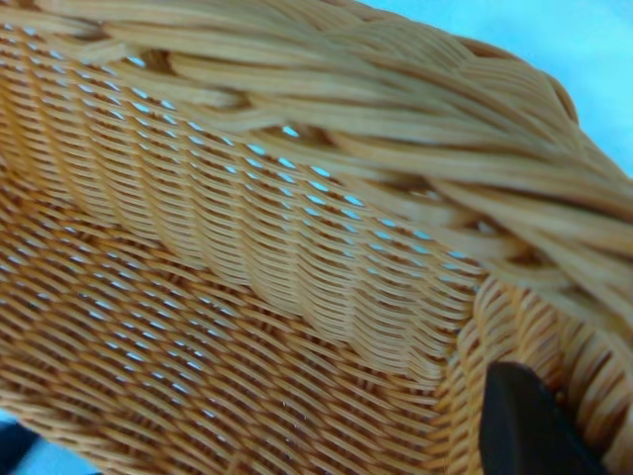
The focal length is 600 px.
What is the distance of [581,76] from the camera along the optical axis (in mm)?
322

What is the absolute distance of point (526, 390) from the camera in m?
0.11

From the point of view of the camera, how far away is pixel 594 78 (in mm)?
318

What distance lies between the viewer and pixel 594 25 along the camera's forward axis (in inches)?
12.22

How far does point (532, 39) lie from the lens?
0.34m

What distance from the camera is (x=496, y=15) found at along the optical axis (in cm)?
34.6

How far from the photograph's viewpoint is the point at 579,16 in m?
0.32

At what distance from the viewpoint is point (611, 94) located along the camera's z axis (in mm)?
314
